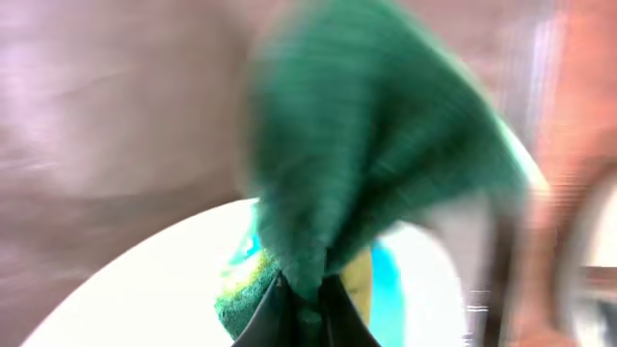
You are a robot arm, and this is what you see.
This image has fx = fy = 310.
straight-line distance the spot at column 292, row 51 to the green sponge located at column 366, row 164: 0.051 m.
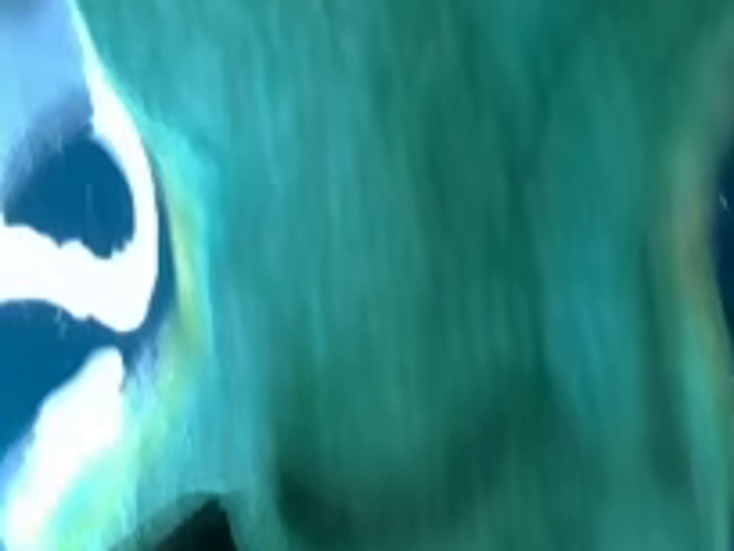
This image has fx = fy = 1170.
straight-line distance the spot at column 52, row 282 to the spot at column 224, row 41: 0.039 m.
